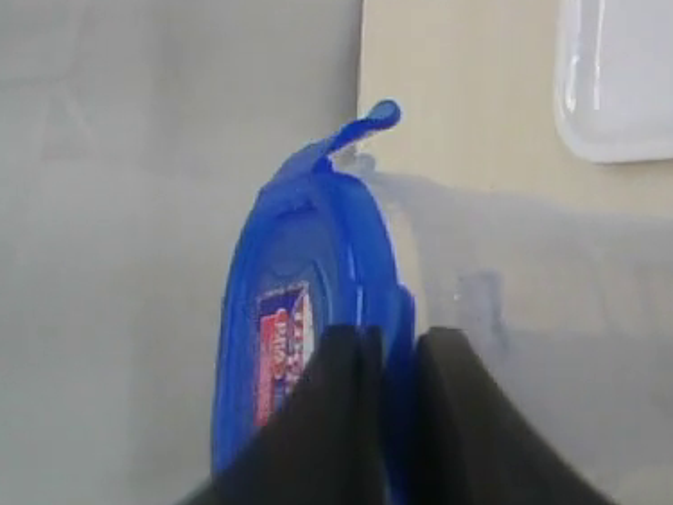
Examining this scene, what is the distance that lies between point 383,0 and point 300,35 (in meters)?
0.059

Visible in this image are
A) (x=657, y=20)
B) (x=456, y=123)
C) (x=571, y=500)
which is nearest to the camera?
(x=571, y=500)

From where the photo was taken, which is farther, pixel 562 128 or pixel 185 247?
pixel 185 247

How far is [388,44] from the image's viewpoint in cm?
53.6

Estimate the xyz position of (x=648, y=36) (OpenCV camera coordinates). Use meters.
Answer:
(0.120, -0.083, 0.329)

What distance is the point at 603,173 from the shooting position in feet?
1.158

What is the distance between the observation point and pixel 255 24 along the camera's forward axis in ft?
1.818

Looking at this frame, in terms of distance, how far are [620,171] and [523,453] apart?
0.921 ft

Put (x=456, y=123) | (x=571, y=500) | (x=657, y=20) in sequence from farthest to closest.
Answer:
(x=456, y=123), (x=657, y=20), (x=571, y=500)

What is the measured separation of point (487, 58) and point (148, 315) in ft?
0.814

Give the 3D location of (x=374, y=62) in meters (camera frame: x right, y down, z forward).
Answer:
(0.024, -0.120, 0.553)

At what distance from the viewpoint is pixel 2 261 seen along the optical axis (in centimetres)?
50.2

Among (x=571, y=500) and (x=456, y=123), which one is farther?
(x=456, y=123)

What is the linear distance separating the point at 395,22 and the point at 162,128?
0.154m

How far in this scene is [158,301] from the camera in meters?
0.534

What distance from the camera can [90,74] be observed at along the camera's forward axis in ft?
1.701

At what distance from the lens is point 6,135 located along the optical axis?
19.77 inches

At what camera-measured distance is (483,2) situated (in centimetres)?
43.9

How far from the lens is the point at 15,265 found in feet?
1.655

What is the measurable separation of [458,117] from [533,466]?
1.273ft

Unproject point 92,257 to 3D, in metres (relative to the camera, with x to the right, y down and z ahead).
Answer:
(-0.138, 0.002, 0.520)

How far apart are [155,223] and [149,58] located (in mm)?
98
